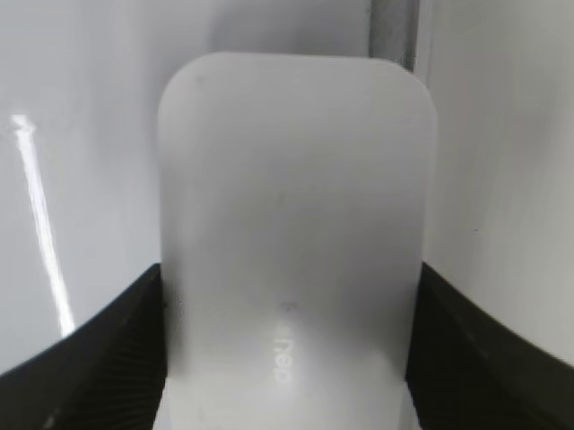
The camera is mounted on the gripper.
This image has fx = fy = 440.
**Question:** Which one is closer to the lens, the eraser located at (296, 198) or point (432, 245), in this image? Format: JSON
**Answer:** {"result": "eraser located at (296, 198)"}

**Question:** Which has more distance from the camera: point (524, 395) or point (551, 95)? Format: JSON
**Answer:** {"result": "point (551, 95)"}

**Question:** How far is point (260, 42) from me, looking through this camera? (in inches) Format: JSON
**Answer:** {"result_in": 5.7}

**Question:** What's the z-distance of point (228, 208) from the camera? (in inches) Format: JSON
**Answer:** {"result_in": 3.9}

